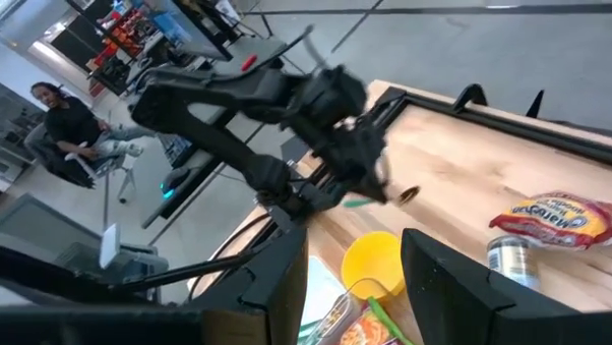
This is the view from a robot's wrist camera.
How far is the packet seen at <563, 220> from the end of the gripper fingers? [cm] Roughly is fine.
Approx. 42 cm
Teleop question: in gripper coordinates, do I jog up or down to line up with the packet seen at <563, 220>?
Down
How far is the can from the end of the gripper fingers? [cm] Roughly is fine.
Approx. 40 cm
